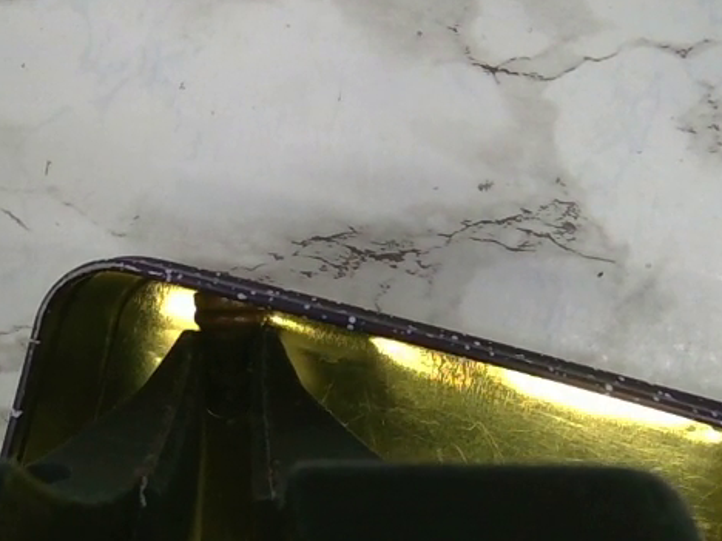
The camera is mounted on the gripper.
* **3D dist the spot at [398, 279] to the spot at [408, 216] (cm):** 1.5
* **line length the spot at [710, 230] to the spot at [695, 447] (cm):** 4.9
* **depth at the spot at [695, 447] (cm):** 15.8
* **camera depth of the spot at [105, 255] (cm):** 15.6
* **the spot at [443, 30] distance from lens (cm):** 16.3
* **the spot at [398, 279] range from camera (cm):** 16.0
